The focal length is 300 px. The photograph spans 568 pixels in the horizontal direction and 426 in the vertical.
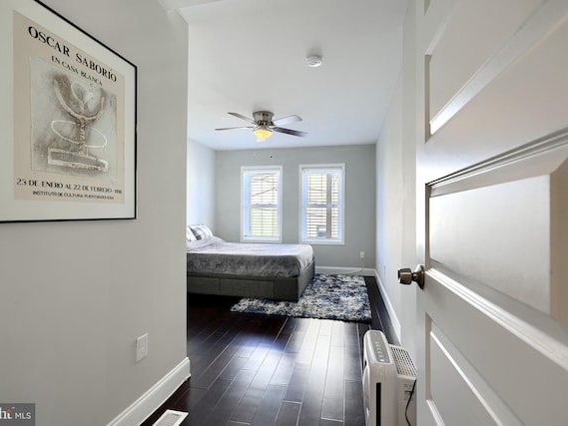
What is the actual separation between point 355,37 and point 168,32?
4.28 ft

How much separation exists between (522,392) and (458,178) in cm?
40

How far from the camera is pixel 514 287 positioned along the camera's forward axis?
432 mm

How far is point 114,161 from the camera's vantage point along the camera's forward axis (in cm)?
145

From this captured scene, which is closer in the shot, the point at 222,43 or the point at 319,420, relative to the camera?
the point at 319,420

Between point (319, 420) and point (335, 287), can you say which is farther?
point (335, 287)

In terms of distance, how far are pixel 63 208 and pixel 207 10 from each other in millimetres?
1536

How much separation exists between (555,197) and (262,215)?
5762 millimetres

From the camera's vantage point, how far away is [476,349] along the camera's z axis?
0.54m

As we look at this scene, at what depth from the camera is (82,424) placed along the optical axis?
1.30 metres

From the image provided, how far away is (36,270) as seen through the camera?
112 centimetres

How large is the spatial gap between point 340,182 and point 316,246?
1344 millimetres

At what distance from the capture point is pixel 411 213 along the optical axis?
76.8 inches

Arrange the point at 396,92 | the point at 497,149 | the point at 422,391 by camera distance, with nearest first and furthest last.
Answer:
the point at 497,149, the point at 422,391, the point at 396,92

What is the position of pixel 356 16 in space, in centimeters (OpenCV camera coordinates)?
(48, -129, 194)

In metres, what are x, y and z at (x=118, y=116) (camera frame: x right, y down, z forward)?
(-0.82, -0.48, 1.47)

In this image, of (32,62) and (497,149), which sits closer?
(497,149)

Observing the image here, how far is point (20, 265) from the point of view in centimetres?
107

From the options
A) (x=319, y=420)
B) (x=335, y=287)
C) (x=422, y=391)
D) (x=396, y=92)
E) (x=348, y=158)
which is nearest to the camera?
(x=422, y=391)

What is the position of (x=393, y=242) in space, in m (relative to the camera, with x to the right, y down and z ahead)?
(1.18, 0.32, 3.16)

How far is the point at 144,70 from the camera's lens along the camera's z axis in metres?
1.66

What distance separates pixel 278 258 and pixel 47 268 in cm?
290

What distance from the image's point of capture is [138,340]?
5.33 feet
